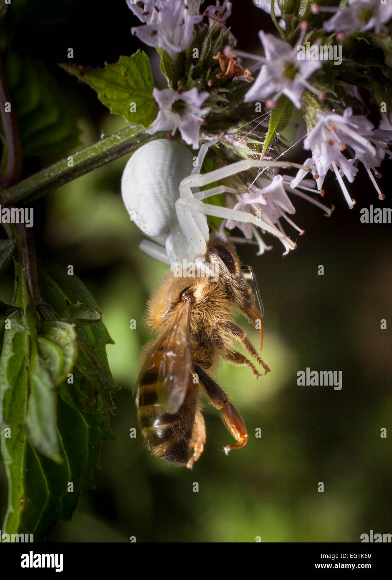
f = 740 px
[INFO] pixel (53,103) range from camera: 2.2 inches
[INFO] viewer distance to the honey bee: 1.7 inches
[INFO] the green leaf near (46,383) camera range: 1.5 inches
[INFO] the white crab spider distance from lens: 1.7 inches
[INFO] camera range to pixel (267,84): 1.5 inches
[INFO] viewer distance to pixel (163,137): 1.7 inches
